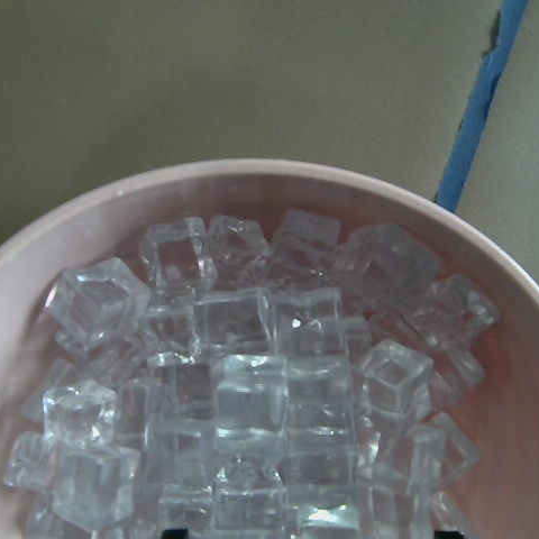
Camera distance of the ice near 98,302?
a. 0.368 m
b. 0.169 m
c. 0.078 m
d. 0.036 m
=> b. 0.169 m
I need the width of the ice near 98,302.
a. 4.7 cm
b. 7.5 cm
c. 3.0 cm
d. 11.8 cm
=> c. 3.0 cm
